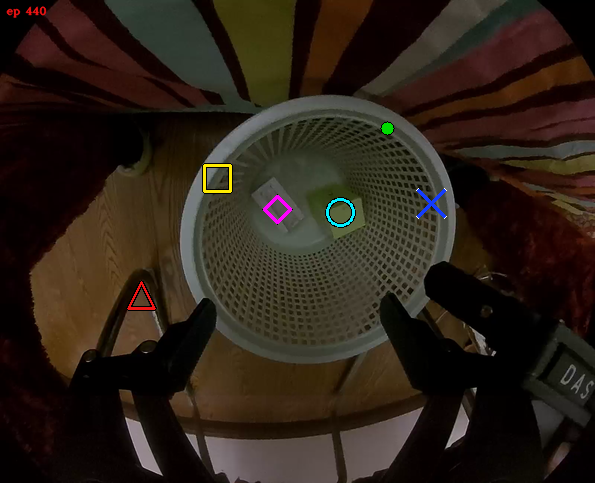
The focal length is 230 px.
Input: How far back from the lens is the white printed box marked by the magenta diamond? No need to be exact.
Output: 37 cm, roughly.
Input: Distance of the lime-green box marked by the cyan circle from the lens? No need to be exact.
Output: Roughly 31 cm.
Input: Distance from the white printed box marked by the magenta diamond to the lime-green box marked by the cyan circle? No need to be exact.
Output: It's about 11 cm.
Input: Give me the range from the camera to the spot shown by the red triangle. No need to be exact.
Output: Close to 39 cm.
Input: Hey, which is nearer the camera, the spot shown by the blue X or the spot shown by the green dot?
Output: The spot shown by the green dot, by the look of it.
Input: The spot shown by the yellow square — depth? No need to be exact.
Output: About 14 cm.
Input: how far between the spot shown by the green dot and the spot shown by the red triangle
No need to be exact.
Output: About 51 cm apart.
